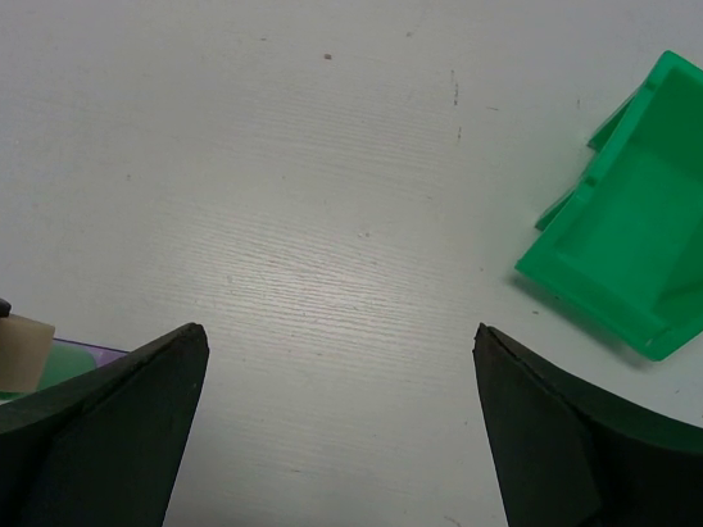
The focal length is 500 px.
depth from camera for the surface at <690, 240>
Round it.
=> About 40 centimeters.
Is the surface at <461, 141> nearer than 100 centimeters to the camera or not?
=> Yes.
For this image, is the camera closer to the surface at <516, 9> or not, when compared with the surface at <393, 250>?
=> No.
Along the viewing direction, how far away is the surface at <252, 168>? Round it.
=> About 40 centimeters.
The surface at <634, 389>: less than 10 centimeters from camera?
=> No.
